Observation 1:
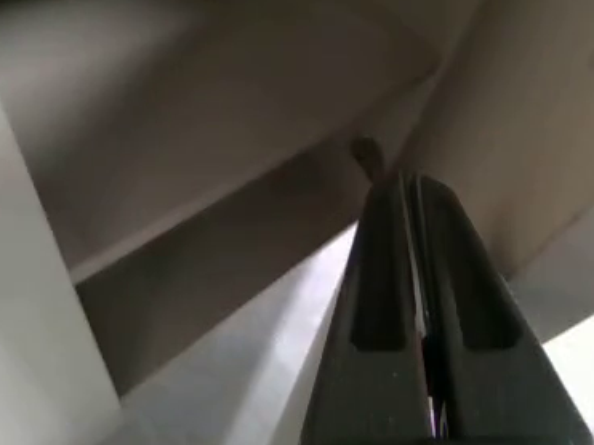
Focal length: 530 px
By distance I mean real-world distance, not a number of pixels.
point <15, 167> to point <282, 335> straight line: 0.581 m
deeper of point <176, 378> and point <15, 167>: Point <176, 378>
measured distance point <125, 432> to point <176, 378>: 0.083 m
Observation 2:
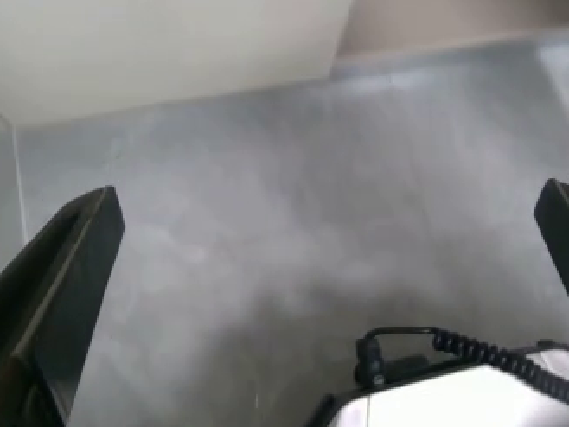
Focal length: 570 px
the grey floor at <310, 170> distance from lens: 0.806 m
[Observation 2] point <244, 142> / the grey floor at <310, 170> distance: 0.102 m
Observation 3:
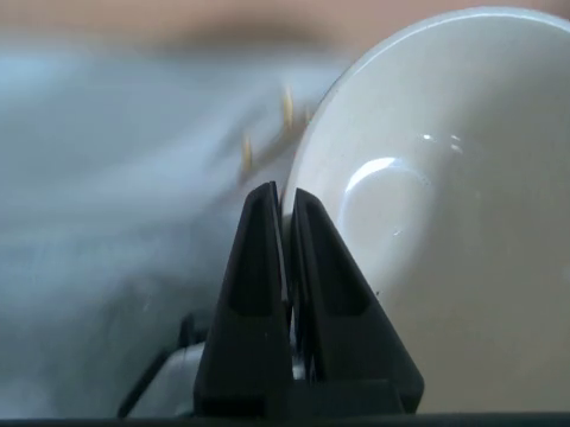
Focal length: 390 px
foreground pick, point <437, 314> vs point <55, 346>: Point <437, 314>
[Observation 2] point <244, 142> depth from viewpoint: 0.807 m
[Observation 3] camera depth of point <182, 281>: 0.865 m
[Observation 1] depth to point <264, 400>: 0.698 m
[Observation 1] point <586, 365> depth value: 0.788 m
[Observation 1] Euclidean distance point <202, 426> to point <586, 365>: 0.600 m
